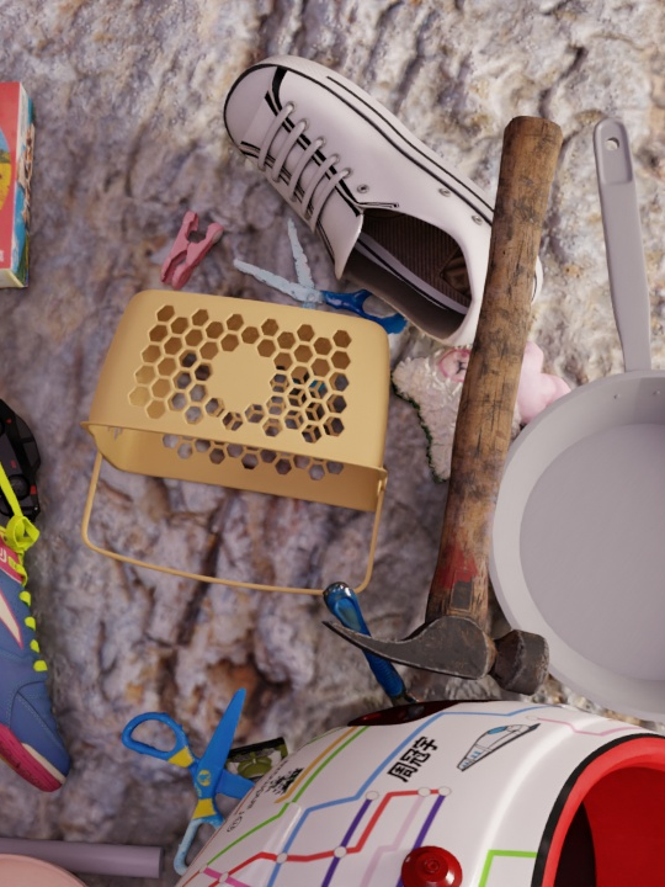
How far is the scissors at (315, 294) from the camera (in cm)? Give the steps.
Opposite edges: (234, 260), (406, 327)
Actual size parallel to the image plane ≈ 12.8 cm
Apparent size = √((406 - 234)² + (327 - 260)²) = 185 px
Focal length ≈ 1130 px
Depth = focal length · actual size / apparent size = 1130 · 12.8 / 185 = 78.2 cm
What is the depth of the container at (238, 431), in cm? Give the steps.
Opposite edges: (82, 425), (386, 425)
Actual size parallel to the image plane ≈ 18.9 cm
Apparent size = 386 - 82 = 304 px
Depth = focal length · actual size / apparent size = 1130 · 18.9 / 304 = 70.3 cm
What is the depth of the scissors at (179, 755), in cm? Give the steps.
Opposite edges: (144, 712), (184, 873)
Actual size parallel to the image plane ≈ 10.4 cm
Apparent size = √((184 - 144)² + (873 - 712)²) = 166 px
Depth = focal length · actual size / apparent size = 1130 · 10.4 / 166 = 70.8 cm
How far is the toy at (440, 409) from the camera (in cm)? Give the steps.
Opposite edges: (429, 467), (563, 378)
Actual size parallel to the image plane ≈ 10.5 cm
Apparent size = √((563 - 429)² + (467 - 378)²) = 161 px
Depth = focal length · actual size / apparent size = 1130 · 10.5 / 161 = 73.7 cm
